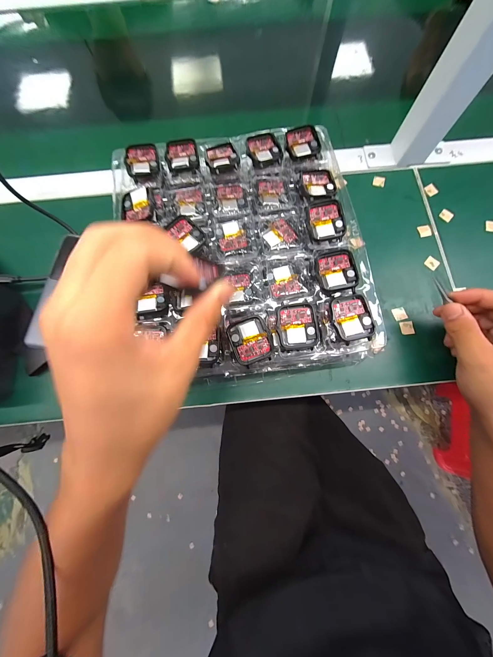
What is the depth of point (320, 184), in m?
0.263
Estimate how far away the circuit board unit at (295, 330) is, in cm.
22.8
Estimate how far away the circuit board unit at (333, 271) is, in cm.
23.6
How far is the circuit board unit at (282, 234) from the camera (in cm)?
26.4
